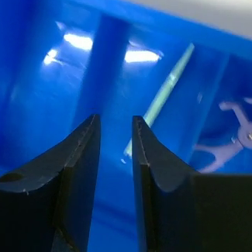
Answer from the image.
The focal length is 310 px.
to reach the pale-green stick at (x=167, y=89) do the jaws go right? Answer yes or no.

Yes

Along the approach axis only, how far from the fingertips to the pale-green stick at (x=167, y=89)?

6.9 cm

